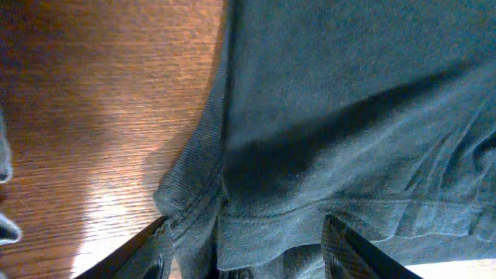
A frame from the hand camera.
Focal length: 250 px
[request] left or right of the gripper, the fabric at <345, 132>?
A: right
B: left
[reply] A
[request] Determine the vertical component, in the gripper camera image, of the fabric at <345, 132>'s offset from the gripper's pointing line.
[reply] 15 mm up.
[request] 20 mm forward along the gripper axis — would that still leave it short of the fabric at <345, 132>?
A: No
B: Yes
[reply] B
